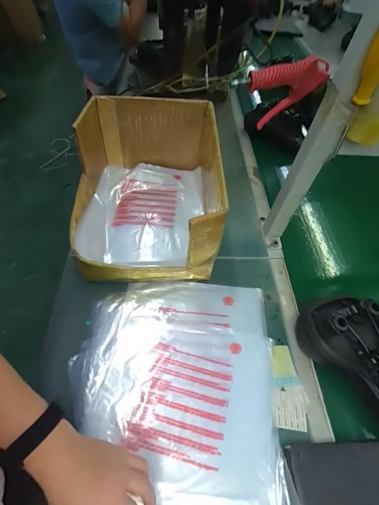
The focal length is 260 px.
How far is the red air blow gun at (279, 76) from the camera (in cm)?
41.7
